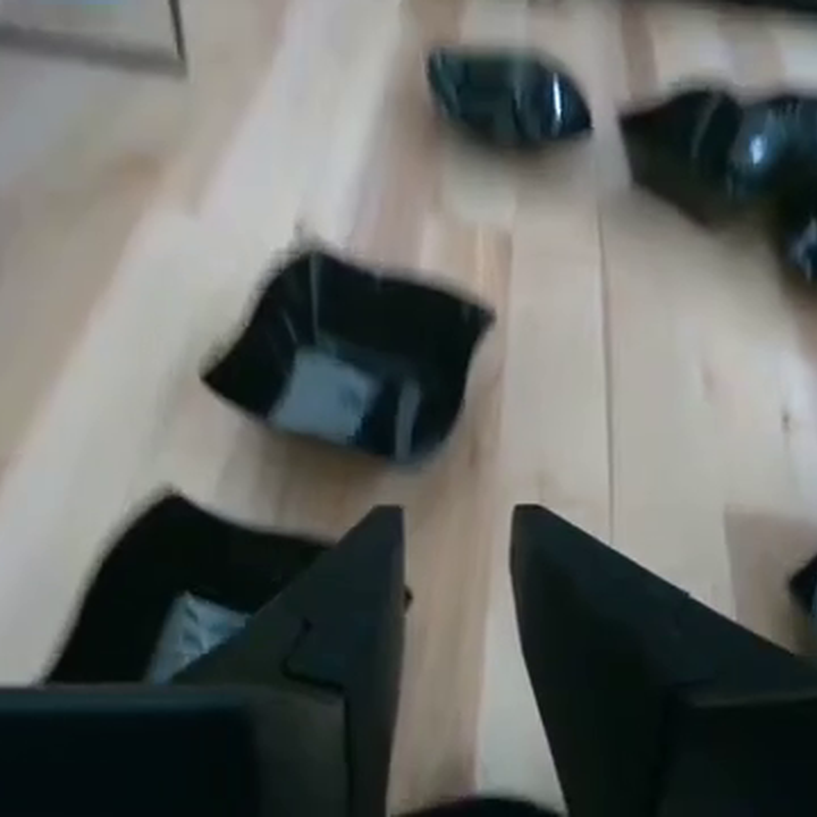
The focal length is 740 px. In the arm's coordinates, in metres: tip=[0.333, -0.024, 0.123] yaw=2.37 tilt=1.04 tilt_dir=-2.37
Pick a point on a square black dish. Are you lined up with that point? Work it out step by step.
Square black dish: pixel (341, 366)
Going straight down, the gripper lands at: (408, 779)
Gap right in the picture: about -0.028 m
Gap up in the picture: about 0.156 m
Picture right, in the arm's axes = (cos(yaw), sin(yaw)) = (cos(2.37), sin(2.37)) = (-0.717, 0.697)
Picture up, in the arm's axes = (-sin(yaw), cos(yaw)) = (-0.697, -0.717)
Move = gap right * picture right + gap up * picture up = -0.028 * (-0.717, 0.697) + 0.156 * (-0.697, -0.717) = (-0.089, -0.131) m
Target = tip + move = (0.333, -0.024) + (-0.089, -0.131) = (0.244, -0.155) m
Length of the move = sqrt((-0.089)^2 + (-0.131)^2) = 0.158 m
Lined up (within 0.02 m)? 0.158 >= 0.02, so no
